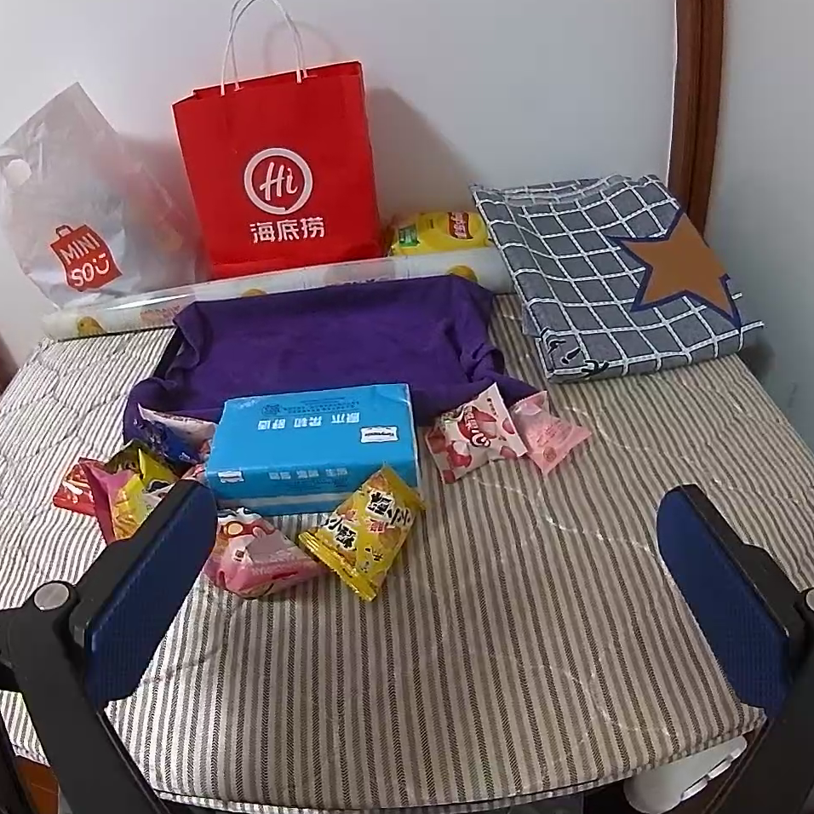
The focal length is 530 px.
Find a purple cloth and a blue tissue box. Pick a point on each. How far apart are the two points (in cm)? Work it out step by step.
Purple cloth: at (419, 331), depth ≈ 55.8 cm
Blue tissue box: at (287, 455), depth ≈ 35.3 cm
Difference across the image ≈ 12.4 cm
Depth difference = 55.8 − 35.3 = 20.5 cm
Distance = √(difference across the image² + depth difference²) = √(12.4² + 20.5²) = 24.0 cm
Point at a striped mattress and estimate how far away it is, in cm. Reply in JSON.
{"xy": [528, 654], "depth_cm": 27.9}
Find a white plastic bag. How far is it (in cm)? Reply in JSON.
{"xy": [88, 224], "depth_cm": 53.5}
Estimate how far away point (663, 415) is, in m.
0.444
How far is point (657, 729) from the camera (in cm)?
22.4
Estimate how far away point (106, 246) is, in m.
0.561
